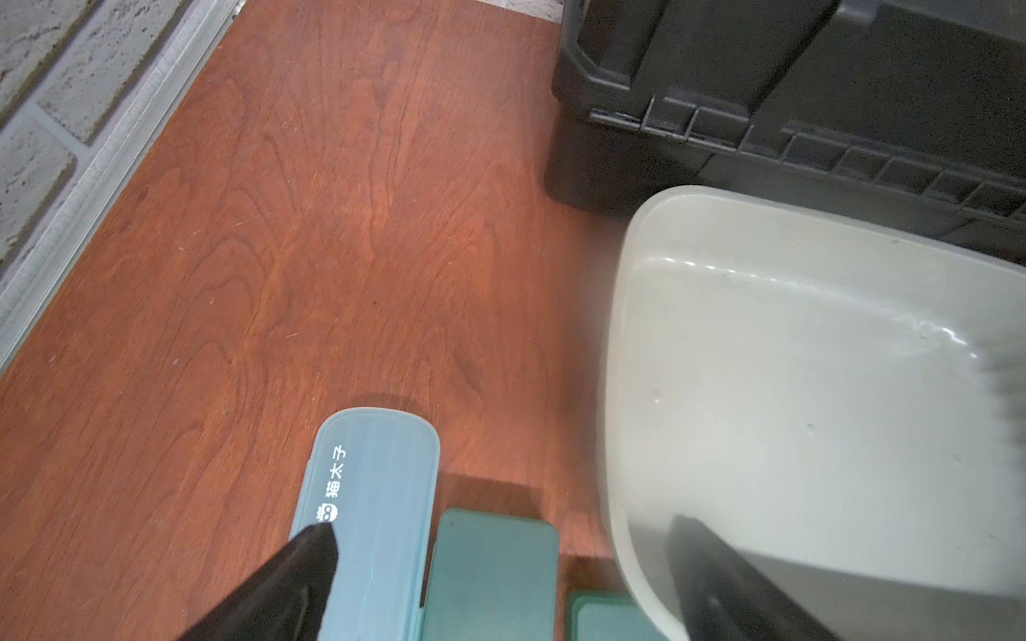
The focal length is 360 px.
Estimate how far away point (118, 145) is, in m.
0.32
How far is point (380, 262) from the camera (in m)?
0.27
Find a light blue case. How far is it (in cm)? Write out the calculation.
Position in the image: (375, 448)
Edges: (294, 518), (428, 533)
Apparent span = √((428 - 294)² + (533 - 518)²) = 135 px
True span ≈ 7.4 cm
Depth = focal length × true span / apparent span = 360 × 7.4 / 135 = 19.7 cm
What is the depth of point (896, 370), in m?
0.28
